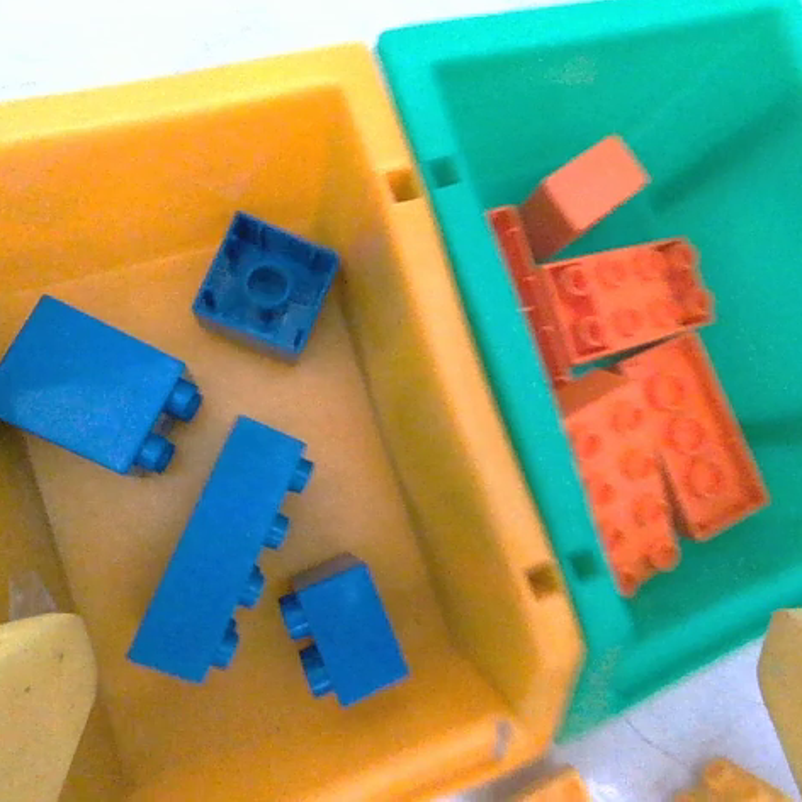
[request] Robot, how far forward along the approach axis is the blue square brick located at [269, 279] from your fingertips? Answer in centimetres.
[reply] 12 centimetres
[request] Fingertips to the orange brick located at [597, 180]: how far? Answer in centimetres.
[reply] 16 centimetres
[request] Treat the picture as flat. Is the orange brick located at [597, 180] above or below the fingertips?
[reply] Above
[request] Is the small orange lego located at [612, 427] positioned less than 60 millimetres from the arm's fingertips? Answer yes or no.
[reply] No
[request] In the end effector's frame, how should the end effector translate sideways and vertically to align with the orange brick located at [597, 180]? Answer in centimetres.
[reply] Right by 5 centimetres; up by 4 centimetres
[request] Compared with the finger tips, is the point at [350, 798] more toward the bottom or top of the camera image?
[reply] Bottom
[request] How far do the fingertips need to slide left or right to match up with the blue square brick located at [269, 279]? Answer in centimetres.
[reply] Left by 4 centimetres
